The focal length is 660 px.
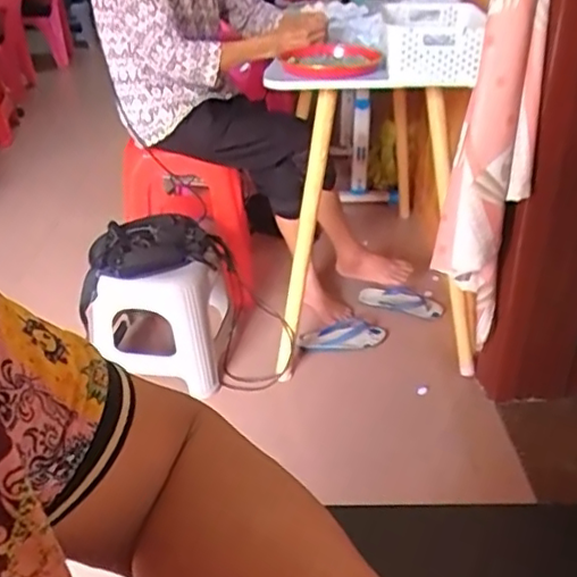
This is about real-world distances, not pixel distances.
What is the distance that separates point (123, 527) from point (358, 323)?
1.51 meters

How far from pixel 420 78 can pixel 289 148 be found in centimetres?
42.0

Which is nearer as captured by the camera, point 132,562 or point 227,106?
point 132,562

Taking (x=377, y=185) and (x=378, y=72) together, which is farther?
(x=377, y=185)

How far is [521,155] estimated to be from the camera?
46.01 inches

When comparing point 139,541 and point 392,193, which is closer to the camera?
point 139,541

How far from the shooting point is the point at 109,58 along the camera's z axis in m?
1.57

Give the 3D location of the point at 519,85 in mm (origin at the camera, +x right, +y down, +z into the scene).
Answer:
(389, -341, 1094)

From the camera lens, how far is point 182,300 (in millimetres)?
1524

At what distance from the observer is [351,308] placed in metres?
1.90

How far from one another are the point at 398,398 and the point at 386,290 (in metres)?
0.40

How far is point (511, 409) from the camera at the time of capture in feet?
5.22

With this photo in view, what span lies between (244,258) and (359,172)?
0.84 m

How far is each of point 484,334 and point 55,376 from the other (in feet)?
4.44

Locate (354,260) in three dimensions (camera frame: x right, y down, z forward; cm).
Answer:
(19.2, -8.0, 188.5)

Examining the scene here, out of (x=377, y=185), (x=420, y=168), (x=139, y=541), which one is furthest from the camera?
(x=377, y=185)

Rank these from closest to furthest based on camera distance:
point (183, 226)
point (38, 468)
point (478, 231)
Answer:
point (38, 468)
point (478, 231)
point (183, 226)

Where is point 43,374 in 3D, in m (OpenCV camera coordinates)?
(-0.101, 0.036, 0.274)

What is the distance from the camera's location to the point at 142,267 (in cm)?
152.5

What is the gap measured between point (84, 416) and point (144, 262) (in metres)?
1.29

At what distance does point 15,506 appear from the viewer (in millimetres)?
253

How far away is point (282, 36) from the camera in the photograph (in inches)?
59.51

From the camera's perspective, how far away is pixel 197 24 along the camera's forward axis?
1.58m
